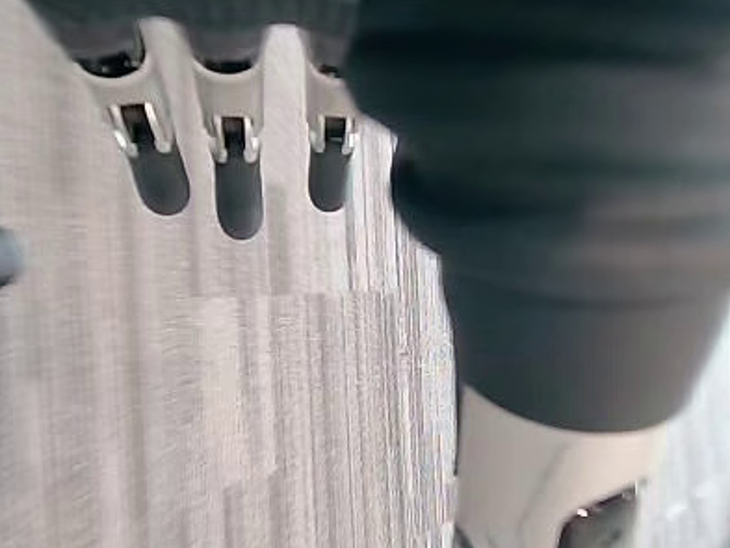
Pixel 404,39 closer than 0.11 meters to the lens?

Yes

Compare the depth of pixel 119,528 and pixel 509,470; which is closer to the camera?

pixel 509,470

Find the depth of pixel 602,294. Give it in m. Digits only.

0.058

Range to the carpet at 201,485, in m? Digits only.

0.653

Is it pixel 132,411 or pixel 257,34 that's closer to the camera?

pixel 257,34

